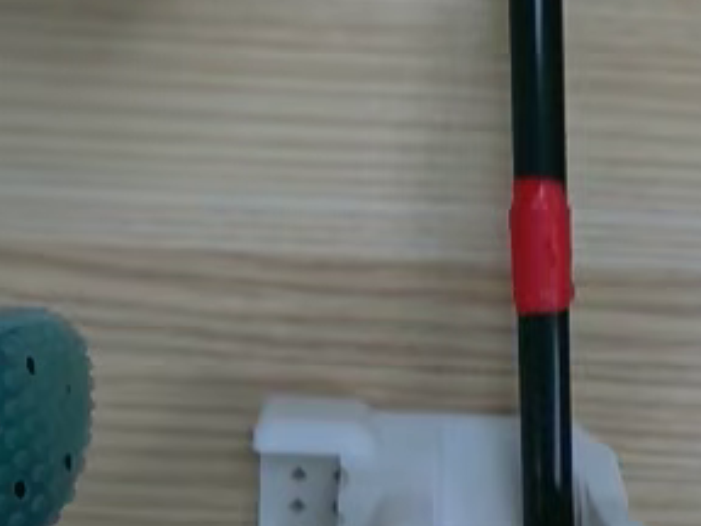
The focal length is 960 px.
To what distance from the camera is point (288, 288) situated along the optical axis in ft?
0.775

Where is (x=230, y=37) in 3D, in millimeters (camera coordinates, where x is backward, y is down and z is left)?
(-226, -50, 26)

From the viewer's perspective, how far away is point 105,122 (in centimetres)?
23.1

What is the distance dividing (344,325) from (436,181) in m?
0.042

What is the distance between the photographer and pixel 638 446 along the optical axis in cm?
24.1

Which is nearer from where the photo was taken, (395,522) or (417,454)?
(395,522)

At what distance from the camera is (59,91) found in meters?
0.230

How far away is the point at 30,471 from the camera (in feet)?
0.379

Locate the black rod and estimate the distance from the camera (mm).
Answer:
(534, 35), 202 mm

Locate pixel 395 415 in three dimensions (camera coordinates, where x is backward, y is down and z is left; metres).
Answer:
(-0.237, 0.038, -0.011)

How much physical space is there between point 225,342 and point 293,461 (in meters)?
0.033

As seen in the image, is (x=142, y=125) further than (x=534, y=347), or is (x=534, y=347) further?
(x=142, y=125)

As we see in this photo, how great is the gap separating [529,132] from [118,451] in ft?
0.418

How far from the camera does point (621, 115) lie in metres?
0.225

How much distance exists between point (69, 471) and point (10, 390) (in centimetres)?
1.6

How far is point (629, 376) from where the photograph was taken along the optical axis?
23.7 cm

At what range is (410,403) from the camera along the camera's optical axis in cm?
24.0
